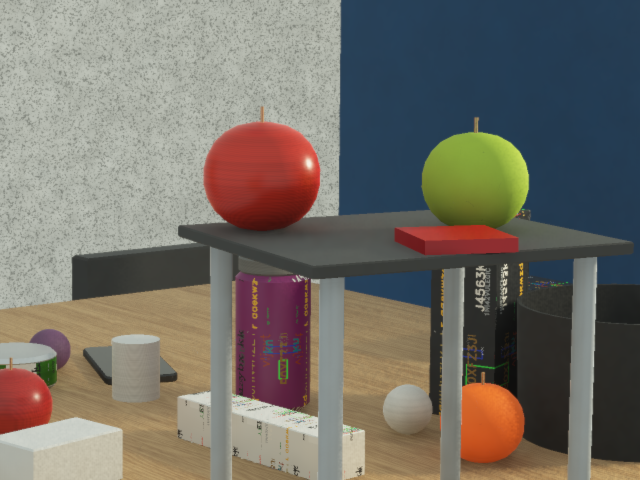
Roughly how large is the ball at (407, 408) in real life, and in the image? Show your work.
True span ≈ 4.1 cm
Edges: (407, 385), (407, 433)
Span in pixels = 433 − 385 = 48 px
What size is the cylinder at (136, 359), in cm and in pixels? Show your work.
True span ≈ 6.3 cm
Edges: (136, 335), (136, 402)
Span in pixels = 402 − 335 = 67 px
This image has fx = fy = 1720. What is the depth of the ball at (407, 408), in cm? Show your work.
Distance from the camera = focal length × true span / span in pixels = 1720 × 4.1 / 48 = 146.9 cm
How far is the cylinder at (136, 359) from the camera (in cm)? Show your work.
Distance from the camera = focal length × true span / span in pixels = 1720 × 6.3 / 67 = 161.7 cm
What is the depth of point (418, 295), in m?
2.277
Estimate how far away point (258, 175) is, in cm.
109.1
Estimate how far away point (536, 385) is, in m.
1.452
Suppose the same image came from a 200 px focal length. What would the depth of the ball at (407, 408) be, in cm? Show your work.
Distance from the camera = focal length × true span / span in pixels = 200 × 4.1 / 48 = 17.1 cm
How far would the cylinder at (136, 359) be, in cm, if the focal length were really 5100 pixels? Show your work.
Distance from the camera = focal length × true span / span in pixels = 5100 × 6.3 / 67 = 479.6 cm
